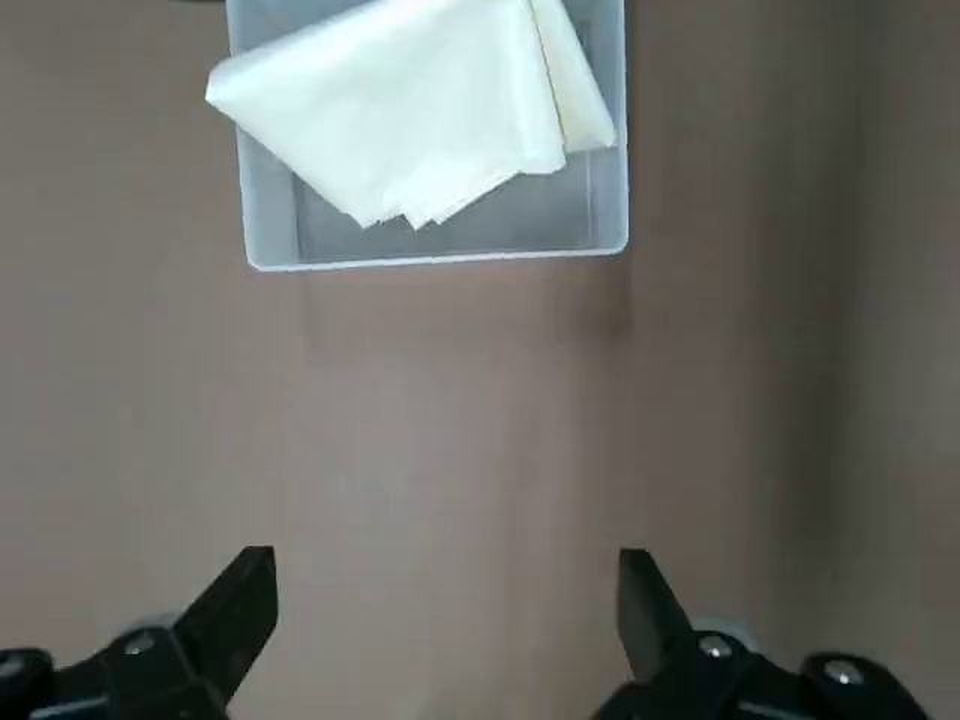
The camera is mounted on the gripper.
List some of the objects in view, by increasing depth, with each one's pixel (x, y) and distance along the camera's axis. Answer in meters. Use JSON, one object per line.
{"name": "white cloth", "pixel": [417, 110], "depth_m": 0.408}
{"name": "gray plastic bin", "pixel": [582, 209], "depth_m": 0.576}

